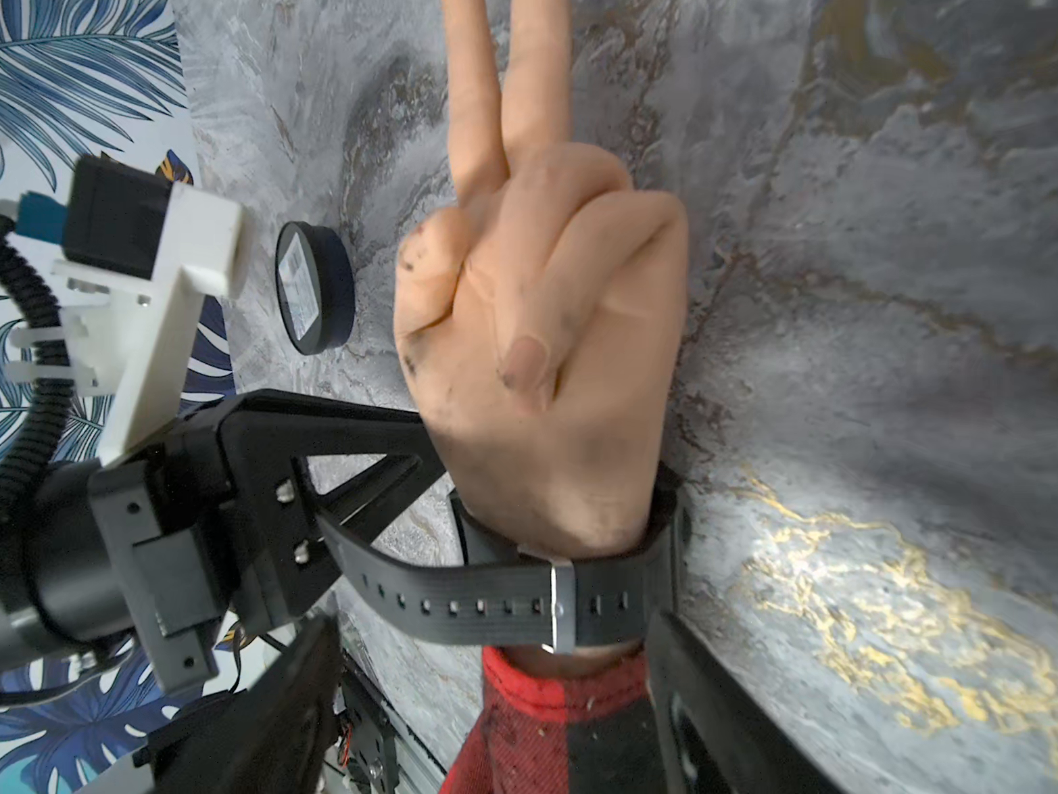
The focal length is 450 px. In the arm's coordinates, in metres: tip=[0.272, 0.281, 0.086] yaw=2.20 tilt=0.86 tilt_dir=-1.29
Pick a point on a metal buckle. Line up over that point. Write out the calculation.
Metal buckle: at (559, 567)
Where the gripper would land: (555, 603)
Error right in the picture: about -0.001 m
Error up in the picture: about 0.008 m
Picture right, in the arm's axes = (cos(yaw), sin(yaw)) = (cos(2.20), sin(2.20)) = (-0.589, 0.808)
Picture up, in the arm's axes = (-sin(yaw), cos(yaw)) = (-0.808, -0.589)
Move = error right * picture right + error up * picture up = -0.001 * (-0.589, 0.808) + 0.008 * (-0.808, -0.589) = (-0.006, -0.006) m
New position = tip + move = (0.272, 0.281) + (-0.006, -0.006) = (0.266, 0.275) m
Distance to move = sqrt((-0.006)^2 + (-0.006)^2) = 0.008 m
Lined up before moving (within 0.02 m)? 0.008 < 0.02, so yes
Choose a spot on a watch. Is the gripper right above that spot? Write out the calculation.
Watch: at (518, 598)
Where the gripper would land: (555, 603)
Error right in the picture: about -0.007 m
Error up in the picture: about 0.000 m
Picture right, in the arm's axes = (cos(yaw), sin(yaw)) = (cos(2.20), sin(2.20)) = (-0.589, 0.808)
Picture up, in the arm's axes = (-sin(yaw), cos(yaw)) = (-0.808, -0.589)
Move = error right * picture right + error up * picture up = -0.007 * (-0.589, 0.808) + 0.000 * (-0.808, -0.589) = (0.004, -0.006) m
New position = tip + move = (0.272, 0.281) + (0.004, -0.006) = (0.276, 0.275) m
Distance to move = sqrt(0.004^2 + (-0.006)^2) = 0.007 m
Lined up (within 0.02 m)? 0.007 < 0.02, so yes
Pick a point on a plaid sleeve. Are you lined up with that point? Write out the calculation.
Plaid sleeve: at (564, 736)
Where the gripper would land: (555, 603)
Error right in the picture: about -0.008 m
Error up in the picture: about -0.051 m
Picture right, in the arm's axes = (cos(yaw), sin(yaw)) = (cos(2.20), sin(2.20)) = (-0.589, 0.808)
Picture up, in the arm's axes = (-sin(yaw), cos(yaw)) = (-0.808, -0.589)
Move = error right * picture right + error up * picture up = -0.008 * (-0.589, 0.808) + (-0.051) * (-0.808, -0.589) = (0.046, 0.024) m
New position = tip + move = (0.272, 0.281) + (0.046, 0.024) = (0.318, 0.305) m
Distance to move = sqrt(0.046^2 + 0.024^2) = 0.052 m
Lined up (within 0.02 m)? 0.052 >= 0.02, so no
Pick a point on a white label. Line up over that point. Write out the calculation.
White label: at (293, 274)
Where the gripper would land: (555, 603)
Error right in the picture: about -0.255 m
Error up in the picture: about 0.074 m
Picture right, in the arm's axes = (cos(yaw), sin(yaw)) = (cos(2.20), sin(2.20)) = (-0.589, 0.808)
Picture up, in the arm's axes = (-sin(yaw), cos(yaw)) = (-0.808, -0.589)
Move = error right * picture right + error up * picture up = -0.255 * (-0.589, 0.808) + 0.074 * (-0.808, -0.589) = (0.090, -0.250) m
New position = tip + move = (0.272, 0.281) + (0.090, -0.250) = (0.362, 0.031) m
Distance to move = sqrt(0.090^2 + (-0.250)^2) = 0.266 m
Lined up before moving (within 0.02 m)? 0.266 >= 0.02, so no
